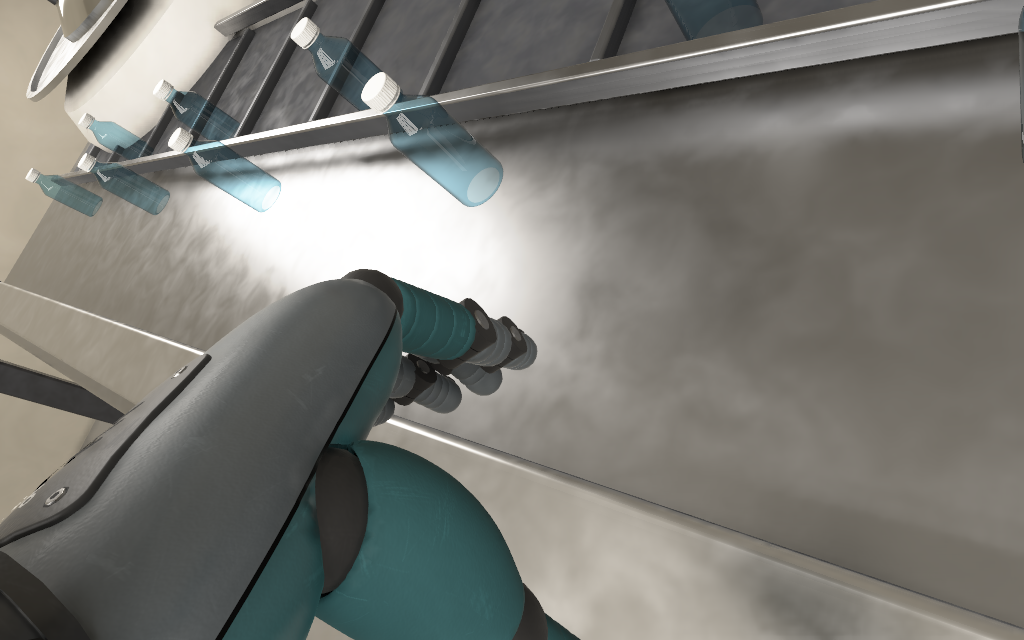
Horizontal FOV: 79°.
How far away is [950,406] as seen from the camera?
1.114ft

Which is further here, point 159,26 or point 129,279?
point 159,26

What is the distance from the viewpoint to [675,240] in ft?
1.62

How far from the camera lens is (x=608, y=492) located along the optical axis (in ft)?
1.12

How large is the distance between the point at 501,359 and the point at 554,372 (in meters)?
0.32

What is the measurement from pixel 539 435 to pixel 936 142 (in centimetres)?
33.8

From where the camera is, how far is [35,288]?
1.70 meters

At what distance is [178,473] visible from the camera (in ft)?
0.26

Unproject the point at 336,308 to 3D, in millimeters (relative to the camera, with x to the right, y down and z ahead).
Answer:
(-34, -2, 120)

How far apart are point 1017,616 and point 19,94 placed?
3.85m

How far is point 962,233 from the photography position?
0.37m

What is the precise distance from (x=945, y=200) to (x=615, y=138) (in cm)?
27.8

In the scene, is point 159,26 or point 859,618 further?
point 159,26

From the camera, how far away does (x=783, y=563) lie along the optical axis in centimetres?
27.6

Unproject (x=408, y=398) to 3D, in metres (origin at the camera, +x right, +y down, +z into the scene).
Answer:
(-0.036, 0.028, 0.219)

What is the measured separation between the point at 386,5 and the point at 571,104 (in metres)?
0.53

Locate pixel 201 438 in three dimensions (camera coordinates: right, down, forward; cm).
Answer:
(-4.2, 1.6, 8.4)

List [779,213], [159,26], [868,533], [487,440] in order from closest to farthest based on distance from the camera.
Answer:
[868,533] → [779,213] → [487,440] → [159,26]

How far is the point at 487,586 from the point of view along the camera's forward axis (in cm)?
10.5

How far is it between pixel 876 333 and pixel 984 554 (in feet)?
0.42

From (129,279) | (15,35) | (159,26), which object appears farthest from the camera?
(15,35)

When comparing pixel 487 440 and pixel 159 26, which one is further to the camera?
pixel 159 26

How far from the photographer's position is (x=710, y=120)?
52.3cm
